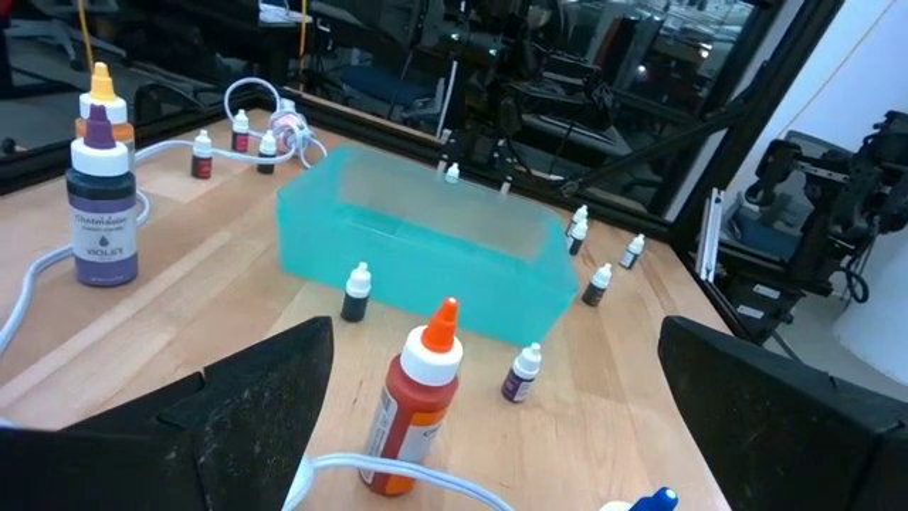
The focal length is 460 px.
Suppose the picture is drawn on a screen starting at its bottom row. Which shows up first, the white-capped bottle at (525, 368) or the white cap at (361, 277)?
the white-capped bottle
Treating the picture as a map oriented with north at the top, which is further south: the purple bottle at (100, 176) or the orange bottle at (420, 382)?
the orange bottle
The purple bottle at (100, 176) lands on which side, right or left, if the image is flipped side-to-side?
right
Were the photo printed and hung upside down on a wall, which of the purple bottle at (100, 176) or the orange bottle at (420, 382) would be seen nearer the ceiling?
the orange bottle
If I poke the left side of the white cap at (361, 277), as seen in the image, does it move closer to the white-capped bottle at (525, 368)?
yes
Pulling the purple bottle at (100, 176) to centre it in the picture: is the trailing edge its right or left side?
left
